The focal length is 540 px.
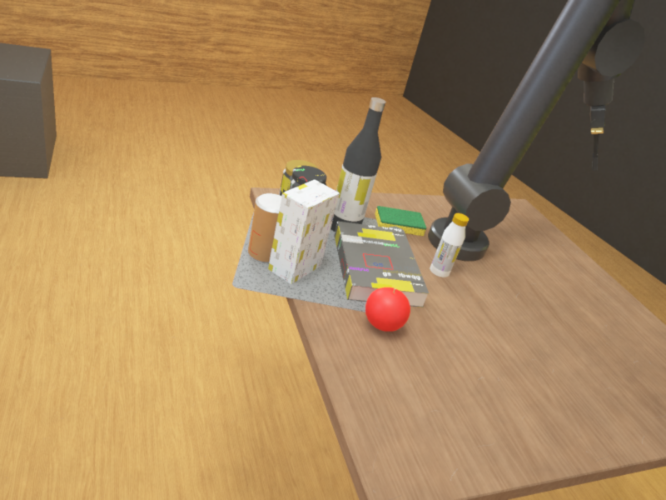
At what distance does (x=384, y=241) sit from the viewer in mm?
1151

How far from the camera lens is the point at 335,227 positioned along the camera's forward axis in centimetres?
120.1

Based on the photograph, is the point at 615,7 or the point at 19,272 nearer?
the point at 615,7

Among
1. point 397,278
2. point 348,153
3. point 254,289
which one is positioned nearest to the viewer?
point 254,289

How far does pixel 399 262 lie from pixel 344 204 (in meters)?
0.178

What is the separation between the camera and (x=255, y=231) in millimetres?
1021

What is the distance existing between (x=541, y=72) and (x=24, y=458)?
1596mm

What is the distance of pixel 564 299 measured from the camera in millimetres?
1186

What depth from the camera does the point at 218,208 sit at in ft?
8.953

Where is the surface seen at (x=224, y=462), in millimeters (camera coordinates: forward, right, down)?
(1582, -319, 625)

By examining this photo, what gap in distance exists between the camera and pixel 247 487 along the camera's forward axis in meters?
1.536

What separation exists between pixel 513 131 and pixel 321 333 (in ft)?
1.878

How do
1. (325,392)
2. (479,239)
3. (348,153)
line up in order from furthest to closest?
(479,239) > (348,153) > (325,392)

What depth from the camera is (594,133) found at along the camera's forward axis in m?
1.195

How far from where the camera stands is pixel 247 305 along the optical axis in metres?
2.174

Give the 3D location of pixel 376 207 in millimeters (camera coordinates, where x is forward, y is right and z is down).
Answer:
(1351, 110, -108)

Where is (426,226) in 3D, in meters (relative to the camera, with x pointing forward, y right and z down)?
(1.325, 0.231, -0.058)

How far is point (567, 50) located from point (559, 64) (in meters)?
0.027

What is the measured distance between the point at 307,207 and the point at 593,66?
0.648m

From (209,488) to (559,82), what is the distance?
134.7 centimetres

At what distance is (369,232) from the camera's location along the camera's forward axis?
116.9cm

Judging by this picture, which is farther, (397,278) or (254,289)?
(397,278)

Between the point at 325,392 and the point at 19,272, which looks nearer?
the point at 325,392
